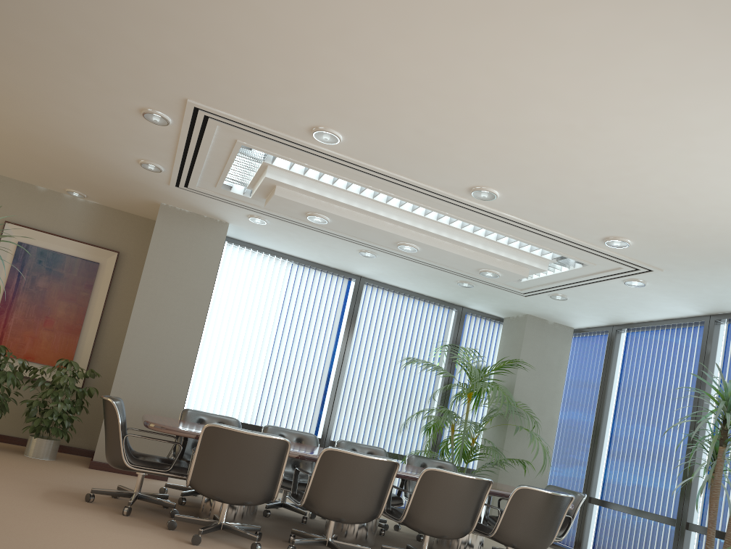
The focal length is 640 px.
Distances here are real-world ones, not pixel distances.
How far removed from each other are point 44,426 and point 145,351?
1.29 metres

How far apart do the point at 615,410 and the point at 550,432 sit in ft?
3.23

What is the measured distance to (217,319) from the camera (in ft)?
26.8

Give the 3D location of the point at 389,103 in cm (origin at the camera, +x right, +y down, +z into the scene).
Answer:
(15, -106, 413)

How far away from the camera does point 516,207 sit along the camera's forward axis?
529 centimetres

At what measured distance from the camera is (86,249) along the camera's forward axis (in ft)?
25.8

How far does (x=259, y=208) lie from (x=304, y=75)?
2.88m

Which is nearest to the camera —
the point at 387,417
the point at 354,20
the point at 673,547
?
the point at 354,20

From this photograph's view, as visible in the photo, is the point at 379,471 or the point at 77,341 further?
the point at 77,341

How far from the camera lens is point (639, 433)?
7.59 metres

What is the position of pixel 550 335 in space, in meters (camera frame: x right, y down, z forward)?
(2.62, 0.86, 8.97)

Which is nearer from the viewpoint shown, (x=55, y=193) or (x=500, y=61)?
(x=500, y=61)

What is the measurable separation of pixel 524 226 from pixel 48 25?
12.6 feet

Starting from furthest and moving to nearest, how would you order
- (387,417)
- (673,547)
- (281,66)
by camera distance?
(387,417) → (673,547) → (281,66)

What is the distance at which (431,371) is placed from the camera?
8.29 metres

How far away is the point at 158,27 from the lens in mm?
3871

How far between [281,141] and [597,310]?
4.79 metres

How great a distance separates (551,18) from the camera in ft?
10.1

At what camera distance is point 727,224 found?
4.76 metres

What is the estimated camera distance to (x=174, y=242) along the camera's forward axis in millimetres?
7380

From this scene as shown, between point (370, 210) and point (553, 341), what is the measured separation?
4323 mm

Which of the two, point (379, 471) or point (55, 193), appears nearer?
point (379, 471)

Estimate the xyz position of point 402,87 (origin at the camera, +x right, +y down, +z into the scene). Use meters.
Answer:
(0.22, -1.10, 3.92)
